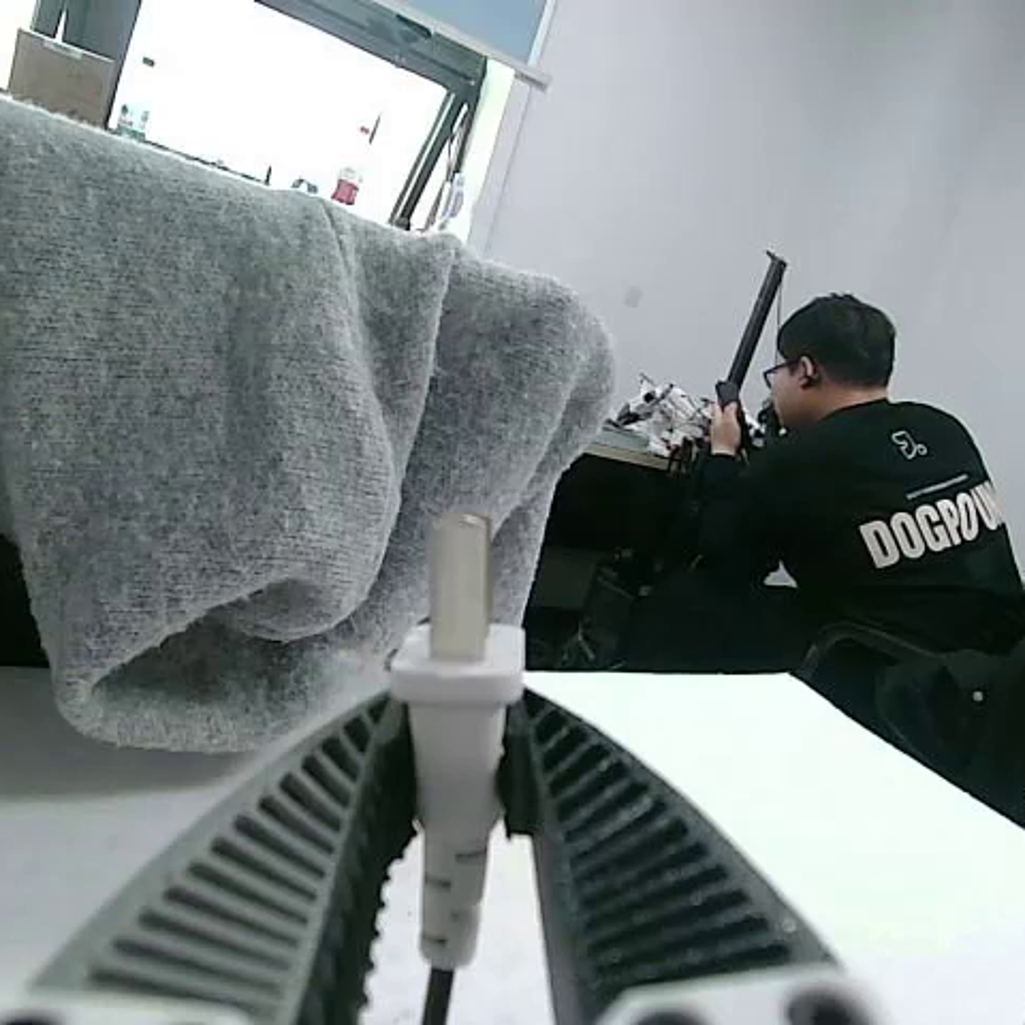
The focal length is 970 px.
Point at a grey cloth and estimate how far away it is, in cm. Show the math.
Location: (216, 389)
Endpoints: (53, 679), (223, 173)
Size in pixels = sqrt((223 - 53)^2 + (679 - 173)^2) = 534 px
Physical size ≈ 18.9 cm
Distance from the camera = focal length * physical size / size in pixels = 970 * 18.9 / 534 = 34.3 cm
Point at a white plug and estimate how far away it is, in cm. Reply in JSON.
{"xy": [458, 667], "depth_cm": 12.3}
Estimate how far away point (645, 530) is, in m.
1.86
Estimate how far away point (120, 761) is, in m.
0.37
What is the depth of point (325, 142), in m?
2.28
